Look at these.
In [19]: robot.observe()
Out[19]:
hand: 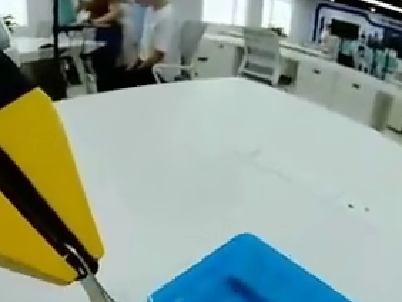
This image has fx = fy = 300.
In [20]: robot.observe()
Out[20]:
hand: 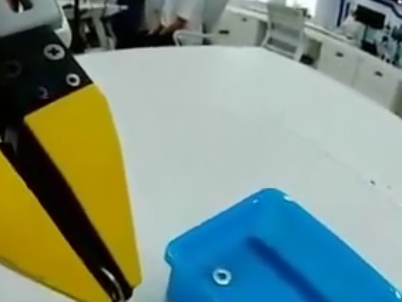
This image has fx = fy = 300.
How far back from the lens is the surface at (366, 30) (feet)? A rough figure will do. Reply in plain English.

The camera is 13 feet from the surface at (366, 30).

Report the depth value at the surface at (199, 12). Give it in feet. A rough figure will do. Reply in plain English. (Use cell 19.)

Somewhere near 13 feet.

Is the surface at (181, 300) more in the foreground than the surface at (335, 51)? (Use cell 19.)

yes

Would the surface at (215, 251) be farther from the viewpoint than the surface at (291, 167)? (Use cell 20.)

no

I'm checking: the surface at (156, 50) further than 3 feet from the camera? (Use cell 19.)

yes

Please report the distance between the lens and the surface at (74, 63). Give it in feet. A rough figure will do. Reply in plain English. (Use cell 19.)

Estimated at 7 feet.

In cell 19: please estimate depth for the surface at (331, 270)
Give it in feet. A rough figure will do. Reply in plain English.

1 foot, roughly.

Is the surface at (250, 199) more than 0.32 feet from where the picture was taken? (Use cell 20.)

yes

